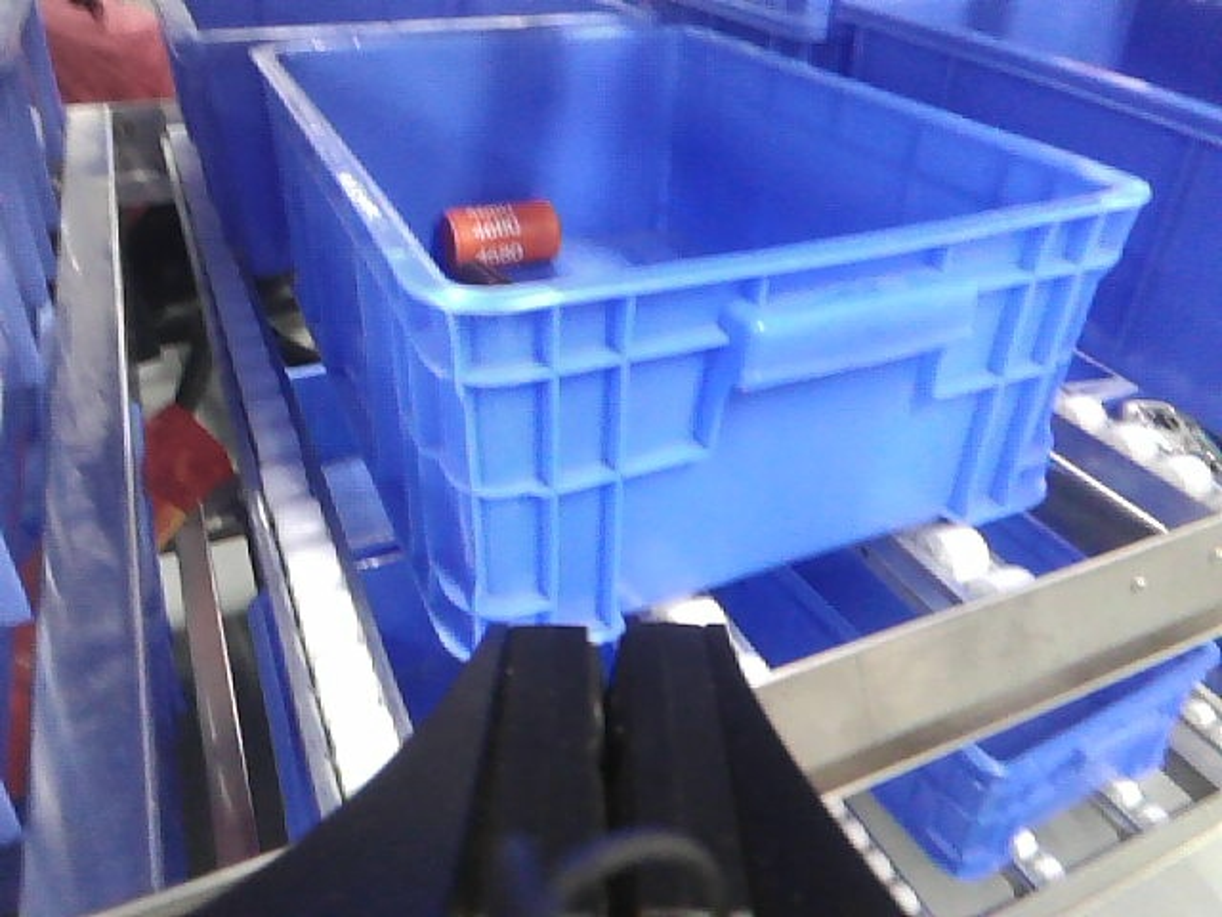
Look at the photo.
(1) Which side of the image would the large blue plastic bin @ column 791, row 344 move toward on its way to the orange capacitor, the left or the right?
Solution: Left.
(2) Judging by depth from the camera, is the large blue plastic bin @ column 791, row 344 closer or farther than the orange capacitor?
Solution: Closer.
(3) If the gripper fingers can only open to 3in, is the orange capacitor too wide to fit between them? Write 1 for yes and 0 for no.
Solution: 0
